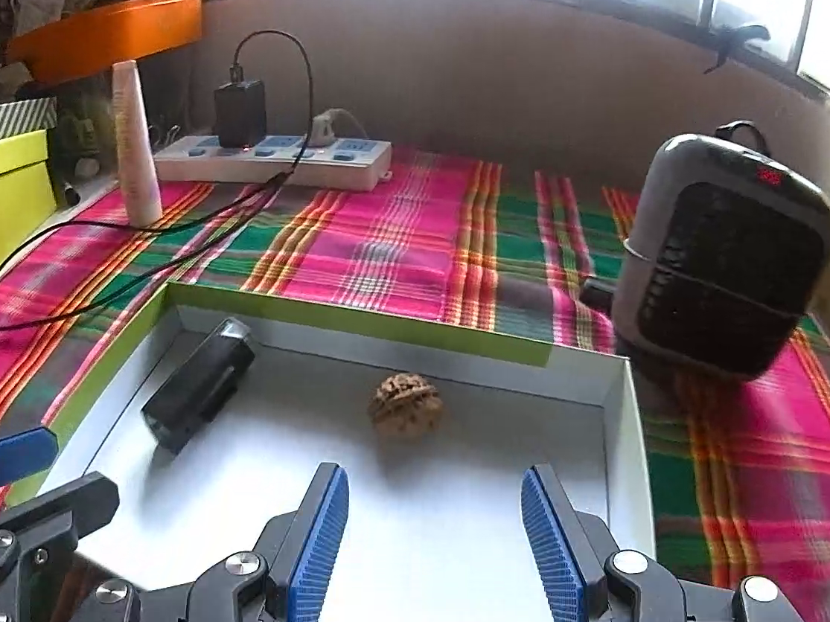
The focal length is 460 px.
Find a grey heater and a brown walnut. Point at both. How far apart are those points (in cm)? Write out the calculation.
Grey heater: at (724, 254), depth ≈ 19.3 cm
Brown walnut: at (406, 407), depth ≈ 18.9 cm
Gap across the image ≈ 17.5 cm
Depth gap = 19.3 − 18.9 = 0.4 cm
Distance = √(gap across the image² + depth gap²) = √(17.5² + 0.4²) = 17.5 cm
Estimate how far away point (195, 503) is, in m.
0.166
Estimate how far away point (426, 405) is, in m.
0.191
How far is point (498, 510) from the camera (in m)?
0.178
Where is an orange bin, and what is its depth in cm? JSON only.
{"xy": [113, 33], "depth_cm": 30.4}
